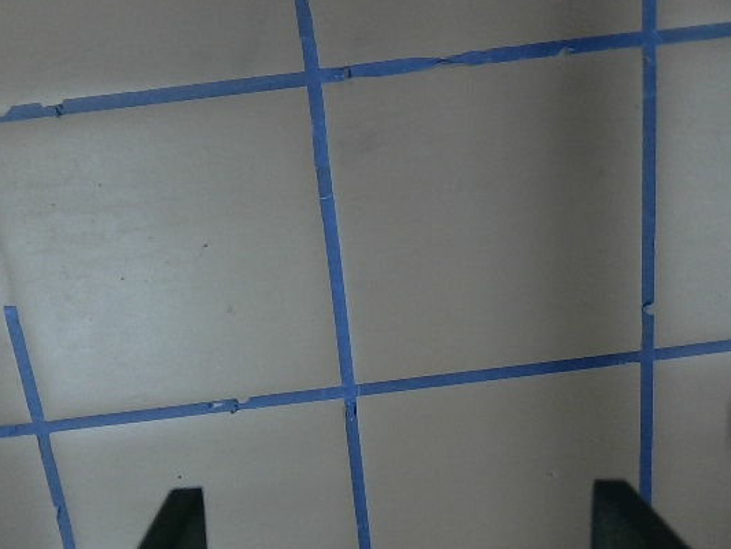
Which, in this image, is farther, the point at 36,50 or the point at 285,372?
the point at 285,372

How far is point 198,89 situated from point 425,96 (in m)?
0.161

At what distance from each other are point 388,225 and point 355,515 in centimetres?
24.9

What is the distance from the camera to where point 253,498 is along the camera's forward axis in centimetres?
53.1

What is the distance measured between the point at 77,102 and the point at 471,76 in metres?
0.278

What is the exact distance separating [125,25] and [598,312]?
1.334 ft

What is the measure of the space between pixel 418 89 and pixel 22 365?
367 mm

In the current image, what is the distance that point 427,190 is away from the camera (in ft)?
1.548

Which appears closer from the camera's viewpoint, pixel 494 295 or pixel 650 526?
pixel 650 526

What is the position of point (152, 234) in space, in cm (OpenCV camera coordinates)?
(-15.7, -3.0, 46.8)

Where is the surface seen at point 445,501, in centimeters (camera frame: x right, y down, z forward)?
(6.7, 19.1, 54.2)

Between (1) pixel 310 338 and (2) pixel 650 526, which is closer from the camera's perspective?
(2) pixel 650 526

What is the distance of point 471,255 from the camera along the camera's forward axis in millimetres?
487

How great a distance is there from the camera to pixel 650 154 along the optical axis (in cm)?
47.4

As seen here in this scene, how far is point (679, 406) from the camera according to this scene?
1.741 ft

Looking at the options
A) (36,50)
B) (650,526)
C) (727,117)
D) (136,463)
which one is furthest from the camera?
(136,463)

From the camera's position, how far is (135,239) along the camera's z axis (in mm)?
468

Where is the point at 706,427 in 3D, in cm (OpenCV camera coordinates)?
(28.3, 12.7, 53.7)

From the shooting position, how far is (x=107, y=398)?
0.500m

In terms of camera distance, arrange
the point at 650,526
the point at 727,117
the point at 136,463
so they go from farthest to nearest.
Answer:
1. the point at 136,463
2. the point at 727,117
3. the point at 650,526

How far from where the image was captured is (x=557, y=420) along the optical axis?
1.731ft

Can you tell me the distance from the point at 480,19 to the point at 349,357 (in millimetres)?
266

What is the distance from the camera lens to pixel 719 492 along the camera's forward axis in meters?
0.554
